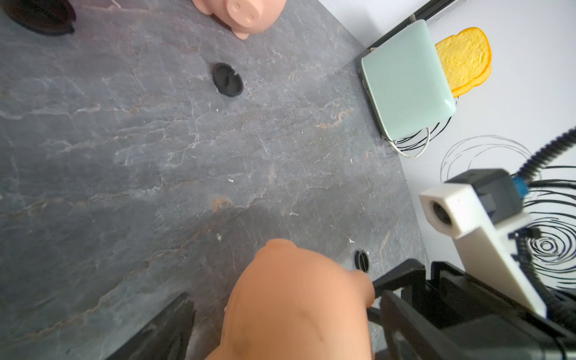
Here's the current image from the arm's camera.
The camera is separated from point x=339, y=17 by 23 inches.
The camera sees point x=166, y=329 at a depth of 3 inches.
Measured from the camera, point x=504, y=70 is 21 inches away.
